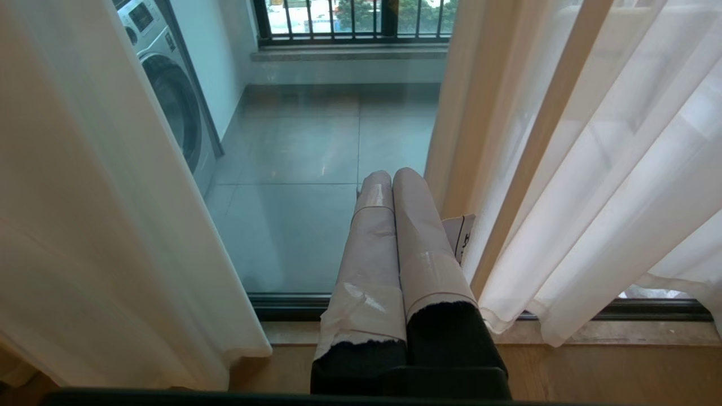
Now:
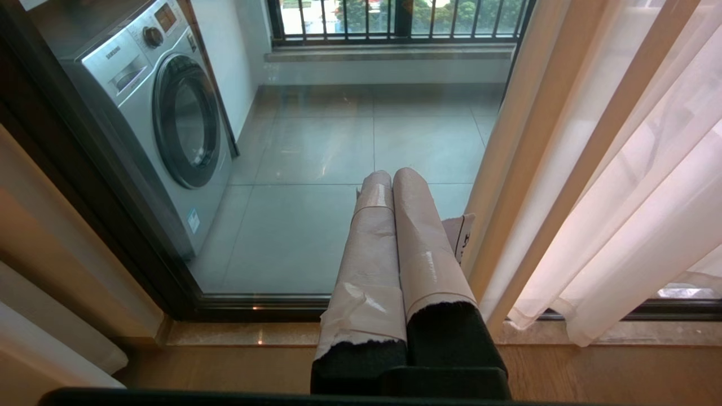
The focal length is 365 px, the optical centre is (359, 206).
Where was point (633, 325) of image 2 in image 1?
[607, 325]
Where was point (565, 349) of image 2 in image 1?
[538, 349]
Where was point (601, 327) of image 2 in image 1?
[573, 328]
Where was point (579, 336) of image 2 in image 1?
[552, 336]
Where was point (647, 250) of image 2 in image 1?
[618, 252]
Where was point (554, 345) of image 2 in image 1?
[530, 344]
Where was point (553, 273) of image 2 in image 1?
[529, 273]
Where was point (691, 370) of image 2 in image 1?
[659, 369]
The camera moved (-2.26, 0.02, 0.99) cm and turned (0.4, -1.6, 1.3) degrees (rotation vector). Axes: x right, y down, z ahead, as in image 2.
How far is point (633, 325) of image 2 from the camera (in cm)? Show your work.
In image 1: (607, 325)
Lens distortion: small
Without the rotation = (607, 325) rotated by (-0.4, 1.6, -1.3) degrees = (626, 324)
Disparity in x = 626 - 633 = -7 px, too small to triangulate
Depth by eye ~ 125.7 cm
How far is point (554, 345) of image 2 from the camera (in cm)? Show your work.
In image 1: (530, 344)
Lens distortion: small
Without the rotation = (530, 344) rotated by (-0.4, 1.6, -1.3) degrees = (546, 345)
Disparity in x = 546 - 554 = -8 px, too small to triangulate
Depth by eye ~ 120.4 cm
